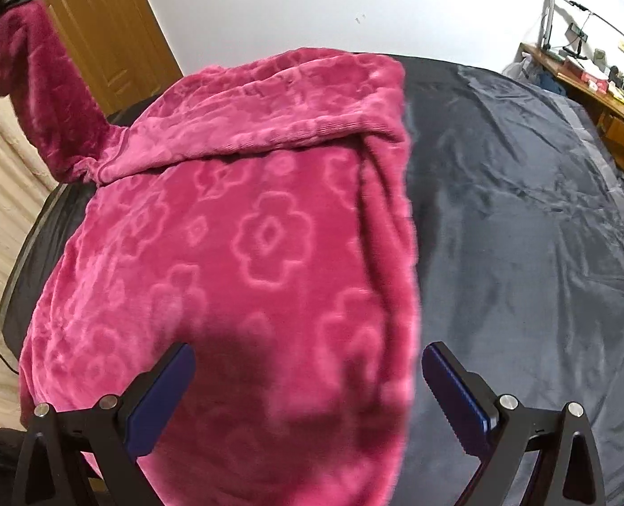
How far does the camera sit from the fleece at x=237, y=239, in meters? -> About 0.228 meters from the camera.
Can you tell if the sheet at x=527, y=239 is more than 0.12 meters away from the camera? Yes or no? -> yes
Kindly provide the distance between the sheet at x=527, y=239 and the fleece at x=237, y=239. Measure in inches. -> Best guess: 10.3 inches.
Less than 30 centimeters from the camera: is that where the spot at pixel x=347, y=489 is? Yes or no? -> yes
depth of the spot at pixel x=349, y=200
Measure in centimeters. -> 23.1 centimeters.
